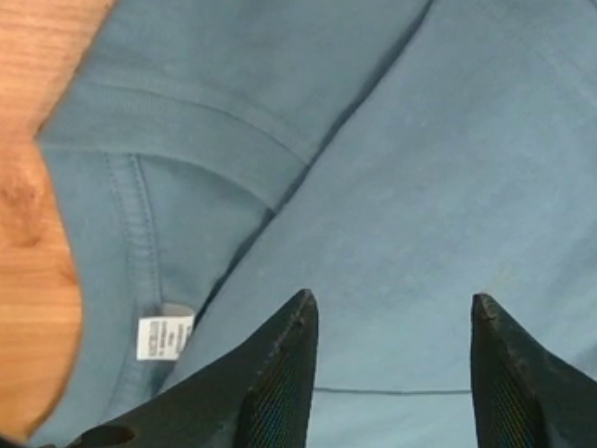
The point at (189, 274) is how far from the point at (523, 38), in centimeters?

Approx. 15.2 cm

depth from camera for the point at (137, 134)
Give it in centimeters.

Approx. 23.4 cm

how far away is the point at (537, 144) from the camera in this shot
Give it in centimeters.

Approx. 25.6 cm

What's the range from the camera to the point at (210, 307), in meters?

Approx. 0.275 m

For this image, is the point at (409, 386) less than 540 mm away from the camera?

Yes

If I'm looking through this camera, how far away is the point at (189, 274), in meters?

Approx. 0.266 m

